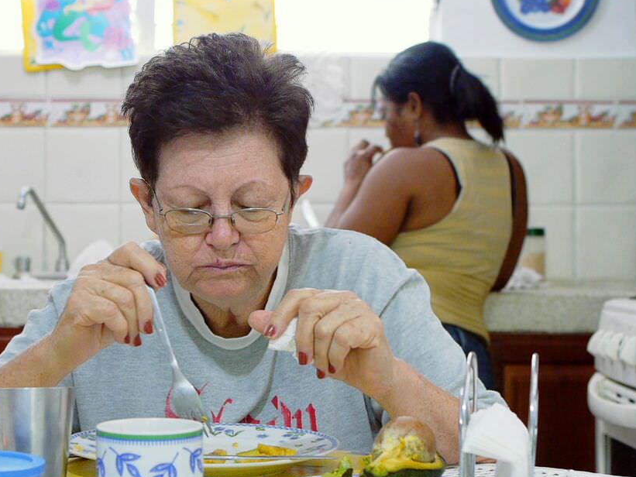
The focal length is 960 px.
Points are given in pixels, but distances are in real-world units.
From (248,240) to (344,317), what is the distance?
0.24m

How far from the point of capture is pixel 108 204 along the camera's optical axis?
3.09 m

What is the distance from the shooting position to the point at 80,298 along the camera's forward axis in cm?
109

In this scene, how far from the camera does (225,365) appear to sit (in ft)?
4.35

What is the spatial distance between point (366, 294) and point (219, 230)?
267 mm

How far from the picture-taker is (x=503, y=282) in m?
2.59

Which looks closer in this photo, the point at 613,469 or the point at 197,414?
the point at 197,414

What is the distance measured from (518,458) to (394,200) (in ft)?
4.93

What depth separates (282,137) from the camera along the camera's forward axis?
1.29m

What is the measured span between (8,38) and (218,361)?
7.35ft

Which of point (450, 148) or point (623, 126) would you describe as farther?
point (623, 126)

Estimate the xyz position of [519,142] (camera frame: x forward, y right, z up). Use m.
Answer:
(3.18, 0.65, 0.31)

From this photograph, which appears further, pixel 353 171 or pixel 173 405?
pixel 353 171

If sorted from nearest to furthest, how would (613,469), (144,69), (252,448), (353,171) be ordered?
(252,448) < (144,69) < (613,469) < (353,171)

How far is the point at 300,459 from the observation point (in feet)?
3.19

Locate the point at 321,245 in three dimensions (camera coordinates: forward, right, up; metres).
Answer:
(1.45, 0.00, -0.01)

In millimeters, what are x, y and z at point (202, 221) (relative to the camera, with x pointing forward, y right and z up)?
(1223, -147, 21)

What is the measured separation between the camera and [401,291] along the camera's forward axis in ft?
4.50

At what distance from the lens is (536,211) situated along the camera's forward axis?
10.5ft

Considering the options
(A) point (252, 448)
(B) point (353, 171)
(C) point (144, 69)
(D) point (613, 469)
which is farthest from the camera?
(B) point (353, 171)

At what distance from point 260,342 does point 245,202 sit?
216 mm

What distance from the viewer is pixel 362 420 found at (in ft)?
4.37

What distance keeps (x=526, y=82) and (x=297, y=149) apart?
201 centimetres
